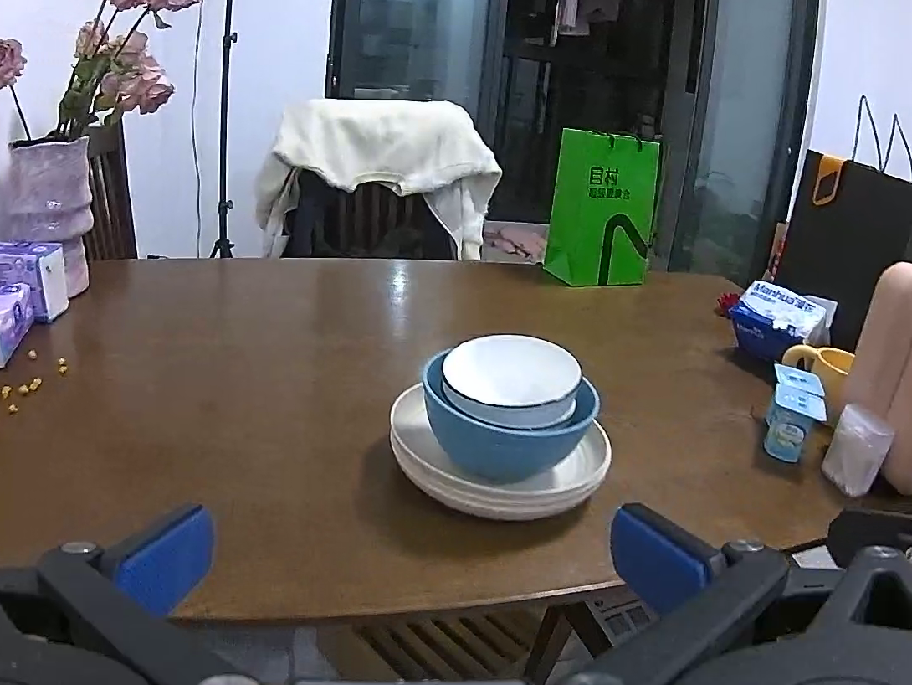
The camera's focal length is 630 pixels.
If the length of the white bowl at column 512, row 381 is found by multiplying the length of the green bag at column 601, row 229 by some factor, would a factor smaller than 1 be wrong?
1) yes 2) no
2

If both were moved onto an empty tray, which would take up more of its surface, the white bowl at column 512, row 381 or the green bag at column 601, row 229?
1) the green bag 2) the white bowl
1

